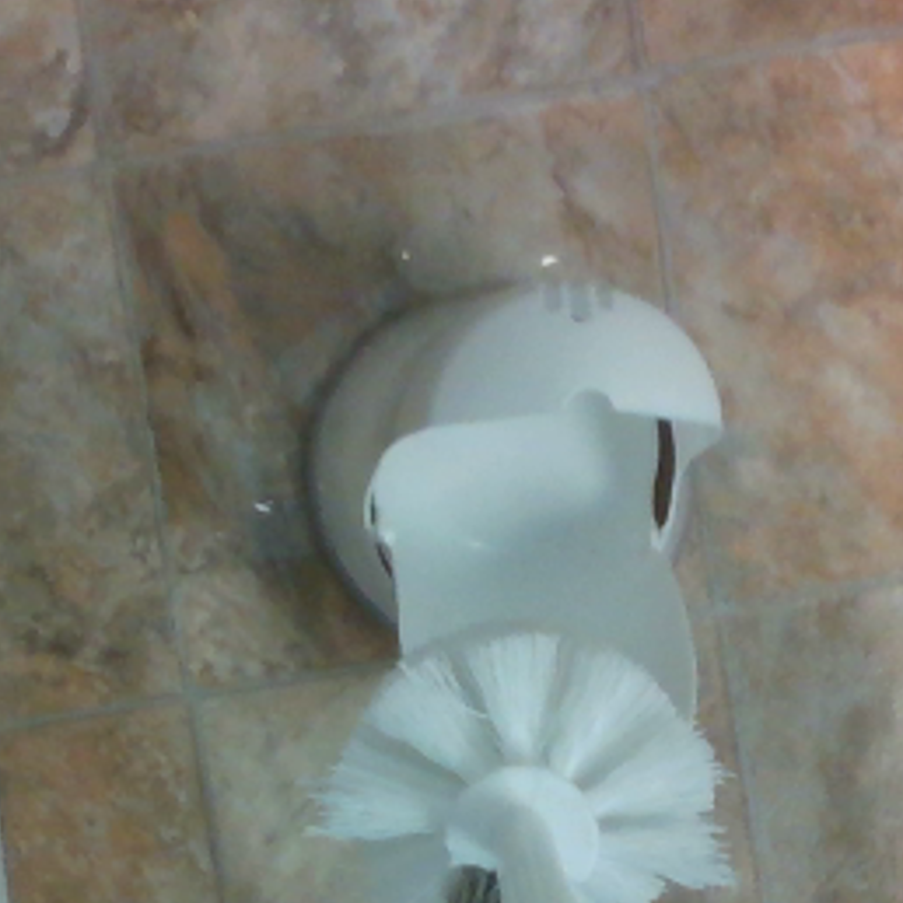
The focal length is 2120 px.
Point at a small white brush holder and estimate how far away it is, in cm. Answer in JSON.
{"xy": [505, 442], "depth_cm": 64.8}
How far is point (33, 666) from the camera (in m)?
0.775
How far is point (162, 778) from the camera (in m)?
0.775
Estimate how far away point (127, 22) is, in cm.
77.2
